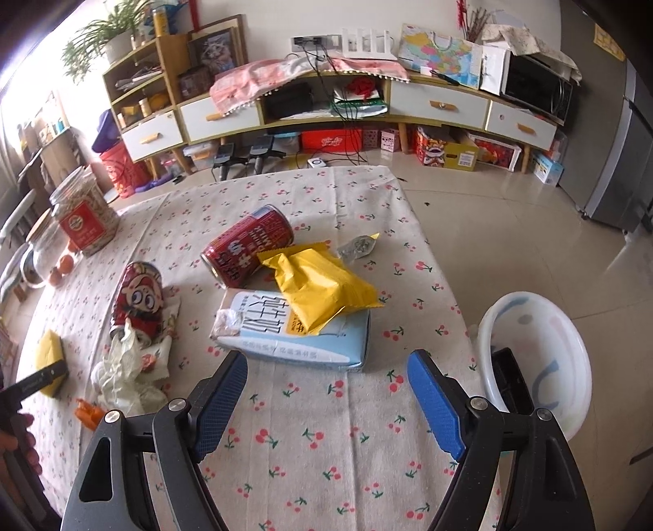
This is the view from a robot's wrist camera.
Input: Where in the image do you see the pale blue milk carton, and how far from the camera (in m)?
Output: <294, 327>, 0.174 m
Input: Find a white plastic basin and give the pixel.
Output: <539, 360>
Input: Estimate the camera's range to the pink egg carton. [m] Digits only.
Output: not in frame
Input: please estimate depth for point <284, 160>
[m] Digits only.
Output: 1.053
